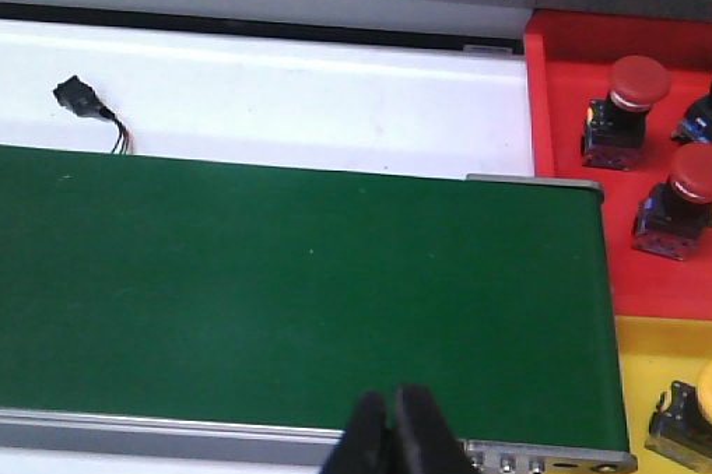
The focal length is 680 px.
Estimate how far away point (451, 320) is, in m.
0.347
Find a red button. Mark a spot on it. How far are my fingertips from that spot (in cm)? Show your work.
Where the fingertips would meet: pixel (400, 442), depth ≈ 11.7 cm
Red button: pixel (704, 169), depth ≈ 38.9 cm
Ahead = object depth − fingertip depth = 38.9 − 11.7 = 27.2 cm
Right of the fingertips ≈ 17.3 cm
Down from the fingertips ≈ -8.1 cm
Distance = √(ahead² + right² + down²) = √(27.2² + 17.3² + (-8.1)²) = 33.2 cm
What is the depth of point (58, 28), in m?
0.528
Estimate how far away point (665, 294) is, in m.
0.433
